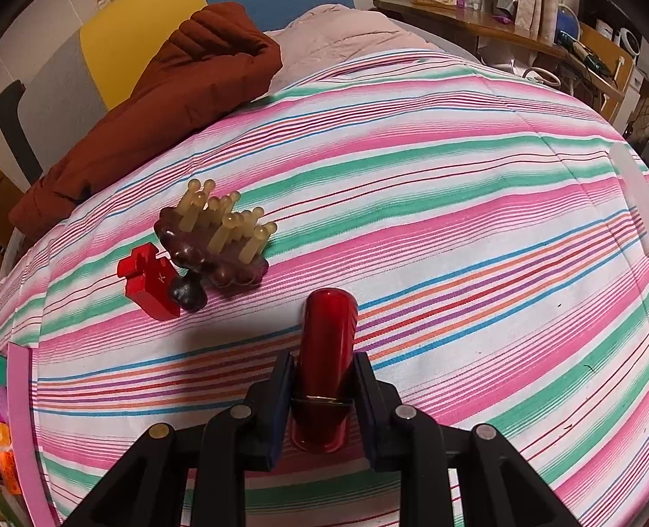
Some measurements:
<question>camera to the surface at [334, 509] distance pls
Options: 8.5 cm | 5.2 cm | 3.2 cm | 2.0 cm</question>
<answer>8.5 cm</answer>
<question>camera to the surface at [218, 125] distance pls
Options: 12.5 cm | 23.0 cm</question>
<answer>23.0 cm</answer>
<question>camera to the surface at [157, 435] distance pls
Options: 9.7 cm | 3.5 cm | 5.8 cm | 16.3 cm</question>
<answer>5.8 cm</answer>
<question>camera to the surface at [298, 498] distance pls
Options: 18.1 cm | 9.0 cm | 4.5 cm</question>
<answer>9.0 cm</answer>
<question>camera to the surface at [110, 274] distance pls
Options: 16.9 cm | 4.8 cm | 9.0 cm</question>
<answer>16.9 cm</answer>
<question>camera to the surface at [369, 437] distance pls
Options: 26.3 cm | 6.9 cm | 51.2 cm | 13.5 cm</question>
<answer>6.9 cm</answer>
